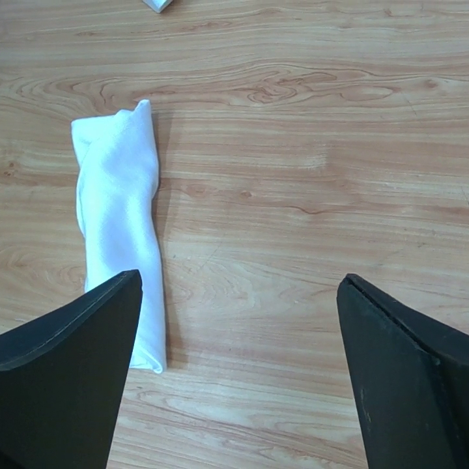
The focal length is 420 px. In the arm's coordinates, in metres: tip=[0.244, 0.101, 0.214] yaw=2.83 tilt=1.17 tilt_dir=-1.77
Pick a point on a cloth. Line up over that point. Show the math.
Cloth: at (114, 145)
Spot straight below the gripper: (306, 320)
Error right in the picture ≈ -0.158 m
Error up in the picture ≈ 0.154 m
Picture right, in the arm's axes = (cos(yaw), sin(yaw)) = (cos(2.83), sin(2.83)) = (-0.952, 0.307)
Picture up, in the arm's axes = (-sin(yaw), cos(yaw)) = (-0.307, -0.952)
Move = error right * picture right + error up * picture up = -0.158 * (-0.952, 0.307) + 0.154 * (-0.307, -0.952) = (0.103, -0.195) m
Goal = tip + move = (0.244, 0.101) + (0.103, -0.195) = (0.347, -0.094) m
Distance to move = sqrt(0.103^2 + (-0.195)^2) = 0.221 m
Lined up to begin with (within 0.02 m)? 0.221 >= 0.02, so no
